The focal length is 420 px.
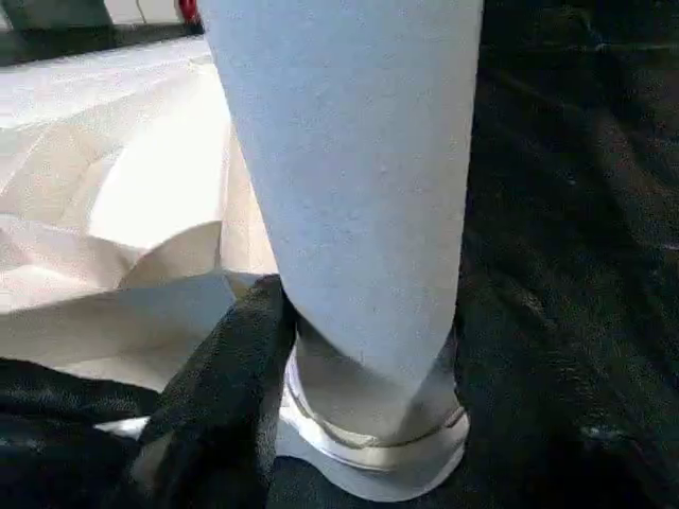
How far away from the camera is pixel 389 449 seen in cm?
10.6

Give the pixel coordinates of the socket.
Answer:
(371, 446)

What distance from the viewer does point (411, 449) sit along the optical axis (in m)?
0.106
